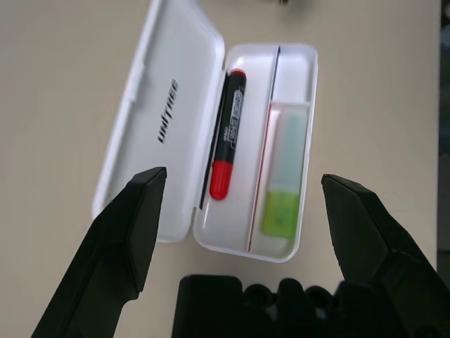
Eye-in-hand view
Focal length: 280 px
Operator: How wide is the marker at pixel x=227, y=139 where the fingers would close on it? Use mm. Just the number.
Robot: 17
